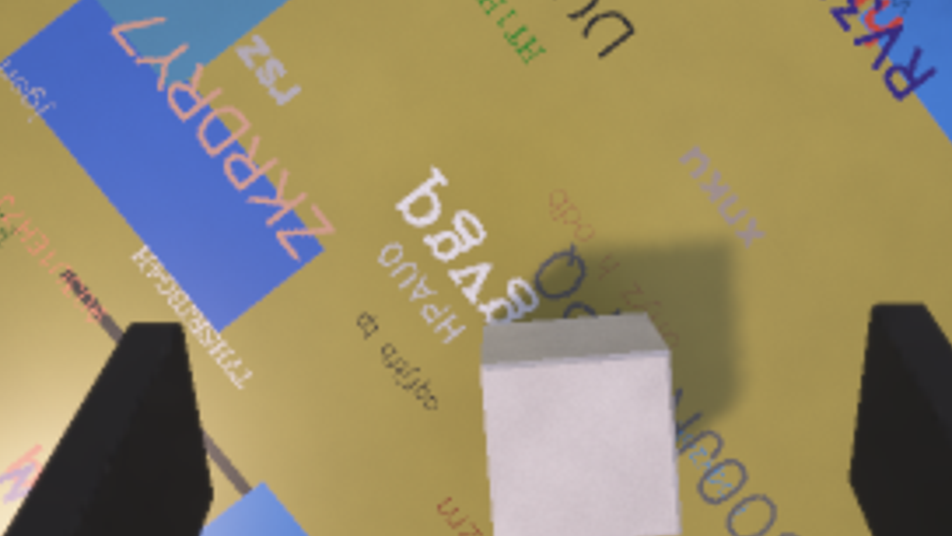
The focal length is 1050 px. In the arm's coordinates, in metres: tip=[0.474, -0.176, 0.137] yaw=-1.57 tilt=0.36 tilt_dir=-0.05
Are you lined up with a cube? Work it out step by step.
Cube: pixel (579, 432)
Where the gripper would land: (512, 214)
Offset right in the image ≈ 0.014 m
Offset up in the image ≈ -0.047 m
Image right, in the arm's axes = (cos(yaw), sin(yaw)) = (cos(-1.57), sin(-1.57)) = (0.001, -1.000)
Image up, in the arm's axes = (-sin(yaw), cos(yaw)) = (1.000, 0.001)
Move = offset right × image right + offset up × image up = 0.014 × (0.001, -1.000) + (-0.047) × (1.000, 0.001) = (-0.047, -0.014) m
Target = tip + move = (0.474, -0.176) + (-0.047, -0.014) = (0.427, -0.190) m
Distance to move = √((-0.047)² + (-0.014)²) = 0.049 m
Lined up (within 0.02 m)? 0.049 ≥ 0.02, so no
